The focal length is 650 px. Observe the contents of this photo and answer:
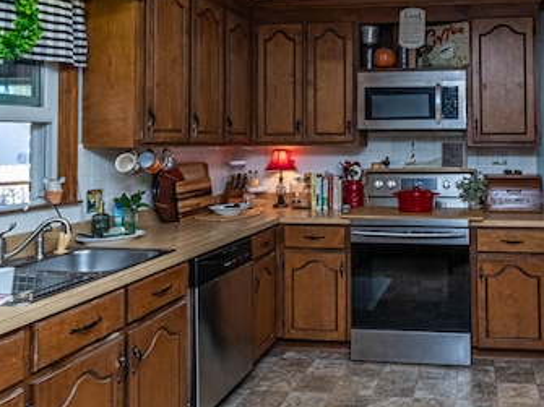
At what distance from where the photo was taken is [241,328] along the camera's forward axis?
3.41 metres

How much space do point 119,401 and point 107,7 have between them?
5.89 feet

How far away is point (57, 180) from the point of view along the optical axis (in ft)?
9.62

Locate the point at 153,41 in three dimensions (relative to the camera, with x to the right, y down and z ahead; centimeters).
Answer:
(-58, -79, 316)

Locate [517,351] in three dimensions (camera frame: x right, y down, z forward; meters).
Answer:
(1.49, 0.90, 3.96)

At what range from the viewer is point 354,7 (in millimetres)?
4329

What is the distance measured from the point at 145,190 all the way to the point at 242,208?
801mm

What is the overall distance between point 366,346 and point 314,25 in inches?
84.7

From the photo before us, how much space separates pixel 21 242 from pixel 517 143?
308 centimetres

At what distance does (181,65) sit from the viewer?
11.4ft

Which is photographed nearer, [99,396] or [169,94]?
[99,396]

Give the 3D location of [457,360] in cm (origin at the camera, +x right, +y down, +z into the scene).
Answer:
(110, 93, 386)

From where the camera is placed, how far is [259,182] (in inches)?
191

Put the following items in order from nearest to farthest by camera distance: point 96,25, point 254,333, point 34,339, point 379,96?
point 34,339 < point 96,25 < point 254,333 < point 379,96

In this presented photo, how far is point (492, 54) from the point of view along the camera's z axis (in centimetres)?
419

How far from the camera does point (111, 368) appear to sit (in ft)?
7.19

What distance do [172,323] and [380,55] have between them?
2.53 m

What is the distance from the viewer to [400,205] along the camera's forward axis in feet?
14.1

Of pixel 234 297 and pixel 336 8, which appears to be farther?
pixel 336 8

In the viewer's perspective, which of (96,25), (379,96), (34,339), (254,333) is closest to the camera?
(34,339)

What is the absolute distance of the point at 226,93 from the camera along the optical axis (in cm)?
408

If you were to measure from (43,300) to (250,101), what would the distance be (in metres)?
2.84
